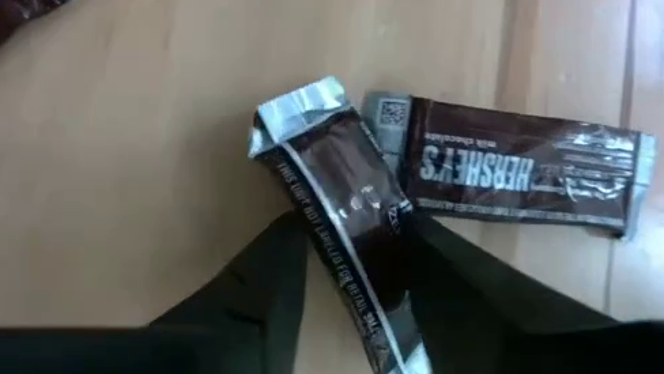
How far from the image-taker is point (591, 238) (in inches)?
4.80

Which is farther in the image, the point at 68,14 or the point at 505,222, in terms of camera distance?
the point at 505,222

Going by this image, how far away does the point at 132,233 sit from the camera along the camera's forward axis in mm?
91

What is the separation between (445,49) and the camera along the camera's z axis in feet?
0.354

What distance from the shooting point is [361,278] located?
0.291ft

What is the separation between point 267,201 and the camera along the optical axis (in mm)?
98

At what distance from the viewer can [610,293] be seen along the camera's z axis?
124 millimetres

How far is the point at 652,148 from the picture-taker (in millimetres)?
117

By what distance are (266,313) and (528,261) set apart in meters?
0.081

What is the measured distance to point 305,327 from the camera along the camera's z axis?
0.101 m

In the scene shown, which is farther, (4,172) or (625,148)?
(625,148)

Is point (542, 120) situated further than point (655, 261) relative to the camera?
No

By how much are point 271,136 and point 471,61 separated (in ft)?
0.191

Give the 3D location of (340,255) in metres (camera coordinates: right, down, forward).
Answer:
(0.002, 0.013, 0.087)

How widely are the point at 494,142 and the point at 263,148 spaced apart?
0.175ft

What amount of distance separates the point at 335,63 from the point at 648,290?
10.9 centimetres

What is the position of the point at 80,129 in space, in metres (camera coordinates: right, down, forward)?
(-0.051, -0.012, 0.087)

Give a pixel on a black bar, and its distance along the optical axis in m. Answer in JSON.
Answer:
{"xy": [338, 214], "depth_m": 0.086}
